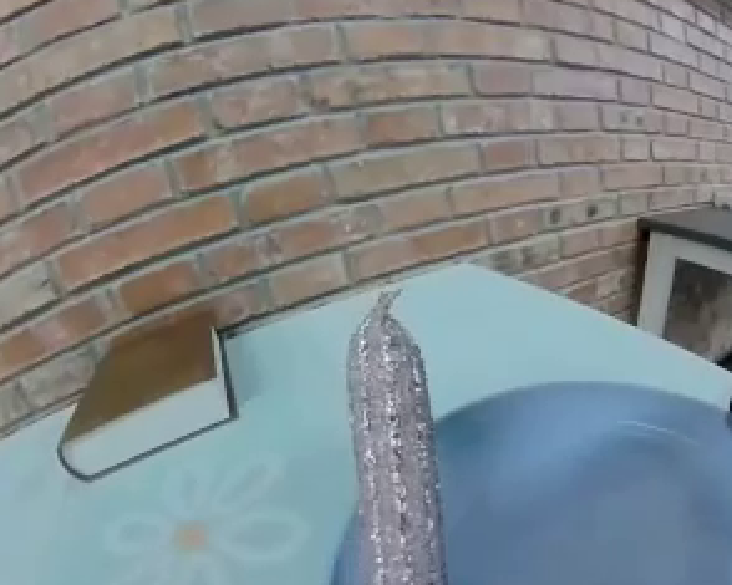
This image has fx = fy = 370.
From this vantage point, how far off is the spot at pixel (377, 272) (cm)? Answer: 59.3 centimeters
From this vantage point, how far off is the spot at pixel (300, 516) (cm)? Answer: 20.2 centimeters
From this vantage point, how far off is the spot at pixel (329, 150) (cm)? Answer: 53.0 centimeters
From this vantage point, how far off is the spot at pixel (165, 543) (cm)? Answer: 19.8 centimeters
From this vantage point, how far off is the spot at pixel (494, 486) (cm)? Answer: 18.0 centimeters
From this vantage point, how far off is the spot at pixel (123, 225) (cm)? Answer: 45.3 centimeters
